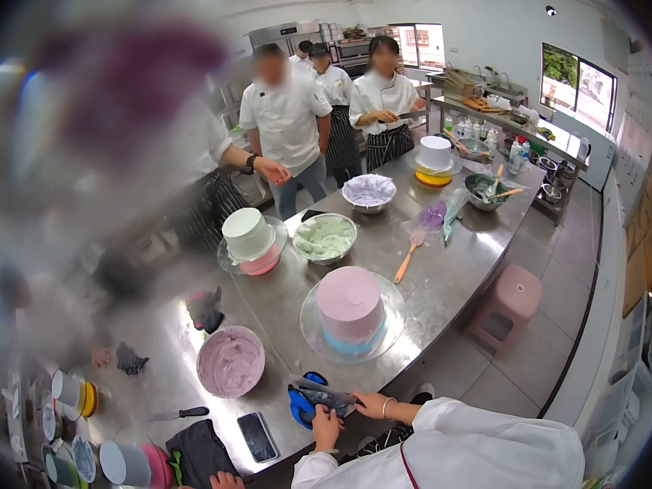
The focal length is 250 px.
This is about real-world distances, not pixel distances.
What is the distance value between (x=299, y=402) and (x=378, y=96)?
142.4 cm

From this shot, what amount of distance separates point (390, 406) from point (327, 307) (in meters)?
0.289

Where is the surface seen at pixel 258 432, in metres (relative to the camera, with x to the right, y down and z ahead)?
(-0.182, 0.520, 0.529)

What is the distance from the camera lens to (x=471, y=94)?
6.553 ft

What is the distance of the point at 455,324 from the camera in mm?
1362

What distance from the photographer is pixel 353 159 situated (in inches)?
93.17

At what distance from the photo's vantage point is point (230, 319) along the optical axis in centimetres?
81.9

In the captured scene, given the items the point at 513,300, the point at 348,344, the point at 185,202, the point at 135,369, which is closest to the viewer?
the point at 348,344

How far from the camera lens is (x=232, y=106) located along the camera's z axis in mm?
3065

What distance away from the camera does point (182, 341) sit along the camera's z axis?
0.785 m

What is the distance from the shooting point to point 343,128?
2087mm

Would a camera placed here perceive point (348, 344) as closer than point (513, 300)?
Yes

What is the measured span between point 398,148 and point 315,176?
0.637 meters

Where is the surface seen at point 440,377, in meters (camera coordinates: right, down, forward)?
(0.697, 0.800, 1.241)

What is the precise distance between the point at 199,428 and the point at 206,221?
855 mm

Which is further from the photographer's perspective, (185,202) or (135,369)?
(185,202)

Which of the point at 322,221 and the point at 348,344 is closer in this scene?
the point at 348,344

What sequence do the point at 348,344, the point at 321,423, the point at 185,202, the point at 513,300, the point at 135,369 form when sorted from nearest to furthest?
1. the point at 321,423
2. the point at 348,344
3. the point at 135,369
4. the point at 185,202
5. the point at 513,300

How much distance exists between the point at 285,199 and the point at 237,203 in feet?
2.199

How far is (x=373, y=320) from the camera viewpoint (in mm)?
646

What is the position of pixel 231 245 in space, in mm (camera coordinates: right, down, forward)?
(-338, 2, 858)

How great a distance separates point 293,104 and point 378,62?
0.578 m

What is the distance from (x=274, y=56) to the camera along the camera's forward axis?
104.2 centimetres
